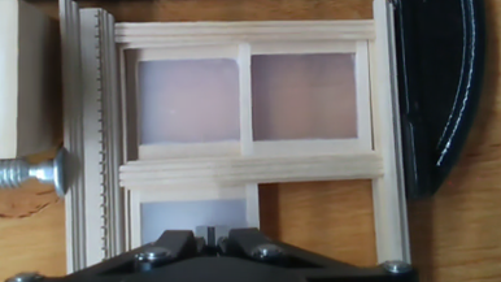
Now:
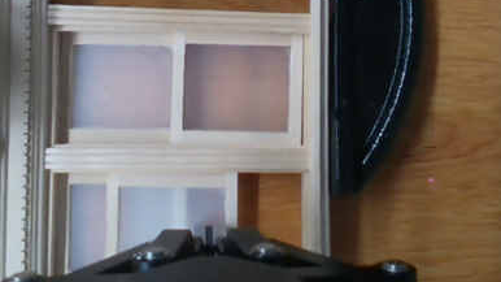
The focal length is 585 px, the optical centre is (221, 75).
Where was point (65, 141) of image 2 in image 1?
[136, 157]
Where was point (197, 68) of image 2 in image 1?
[263, 78]
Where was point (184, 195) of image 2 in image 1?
[258, 206]
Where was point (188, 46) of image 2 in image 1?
[253, 57]
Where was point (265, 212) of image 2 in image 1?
[335, 219]
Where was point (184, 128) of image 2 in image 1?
[255, 138]
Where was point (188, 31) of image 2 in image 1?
[253, 43]
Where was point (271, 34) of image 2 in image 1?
[335, 41]
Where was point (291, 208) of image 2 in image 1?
[362, 213]
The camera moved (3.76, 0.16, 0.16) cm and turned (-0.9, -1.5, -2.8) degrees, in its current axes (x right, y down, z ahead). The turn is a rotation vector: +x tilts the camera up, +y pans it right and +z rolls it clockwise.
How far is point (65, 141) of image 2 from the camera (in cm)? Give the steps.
Match in image 1: (136, 157)
Lens distortion: small
Corrected for the turn = (136, 157) rotated by (0.9, 1.5, 2.8) degrees = (148, 144)
Parallax in x = 148 - 65 = 83 px
Pixels from centre = 148 - 221 = -73 px
Depth = (focal length * move right - pixels from centre * move ahead) / parallax = (585 * 3.76 - (-73) * 0.16) / 83 = (2199.6 - (-11.68)) / 83 = 2211.28 / 83 = 26.6 cm
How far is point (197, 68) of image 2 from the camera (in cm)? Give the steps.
Match in image 1: (263, 78)
Lens distortion: small
Corrected for the turn = (263, 78) rotated by (0.9, 1.5, 2.8) degrees = (278, 71)
Parallax in x = 278 - 197 = 81 px
Pixels from centre = 278 - 221 = 57 px
Depth = (focal length * move right - pixels from centre * move ahead) / parallax = (585 * 3.76 - 57 * 0.16) / 81 = (2199.6 - 9.12) / 81 = 2190.48 / 81 = 27.0 cm
